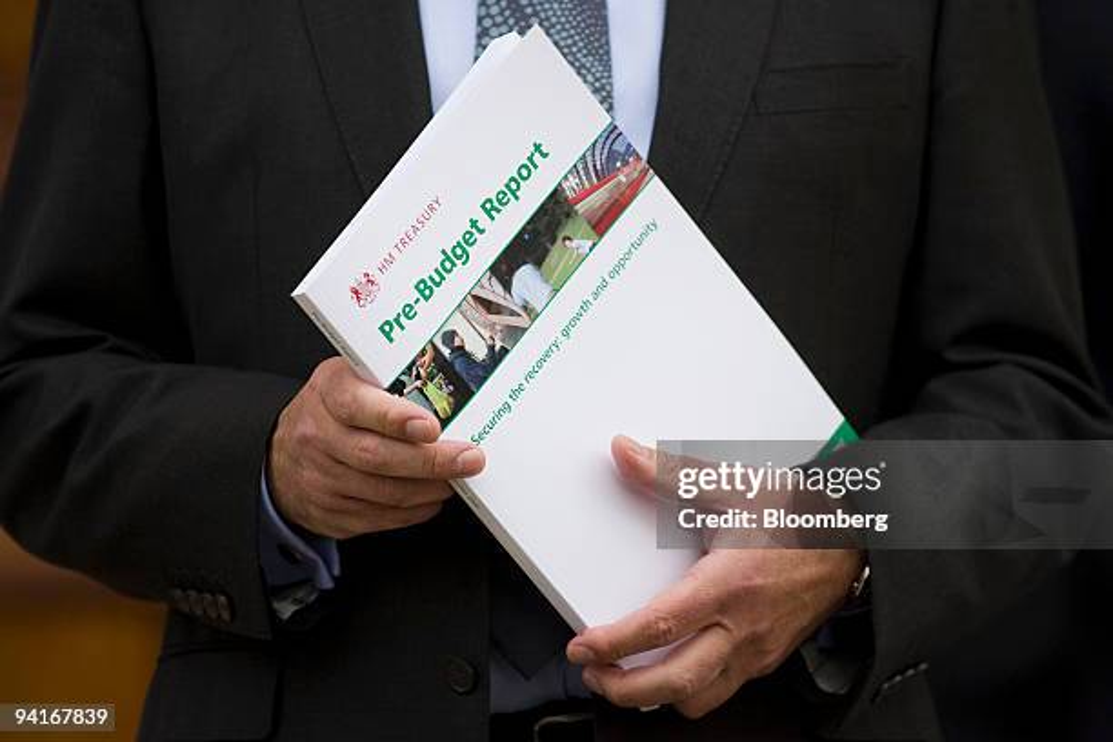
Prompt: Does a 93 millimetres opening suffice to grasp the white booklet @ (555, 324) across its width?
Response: No

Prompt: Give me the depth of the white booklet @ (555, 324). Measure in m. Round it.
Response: Roughly 1.38 metres.

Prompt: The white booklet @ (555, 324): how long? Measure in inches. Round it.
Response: Maybe 12 inches.

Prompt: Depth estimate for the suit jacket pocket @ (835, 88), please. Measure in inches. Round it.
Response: Close to 62 inches.

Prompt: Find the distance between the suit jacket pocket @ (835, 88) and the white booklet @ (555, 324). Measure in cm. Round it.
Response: 31 centimetres

